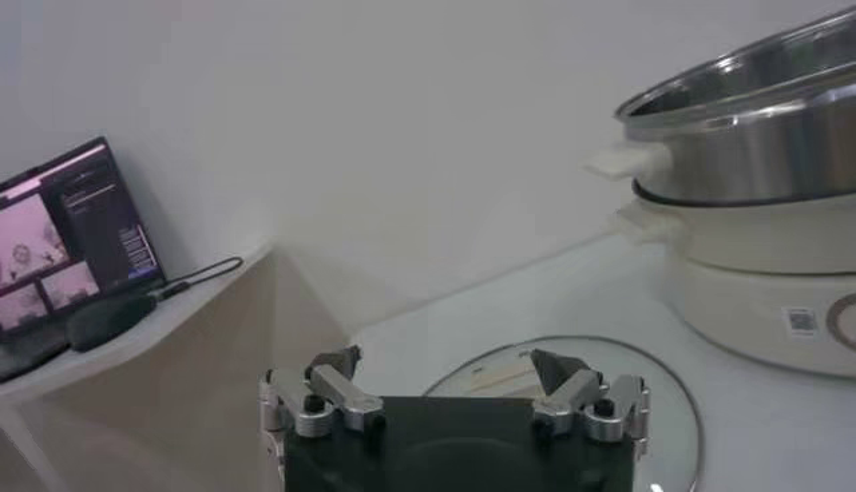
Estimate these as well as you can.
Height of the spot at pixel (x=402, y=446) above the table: 0.213 metres
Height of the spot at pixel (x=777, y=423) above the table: 0.000 metres
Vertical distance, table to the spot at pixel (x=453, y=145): 0.223 metres
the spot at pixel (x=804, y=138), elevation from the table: 0.181 metres
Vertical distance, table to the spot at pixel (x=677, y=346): 0.000 metres
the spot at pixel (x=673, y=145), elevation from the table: 0.189 metres
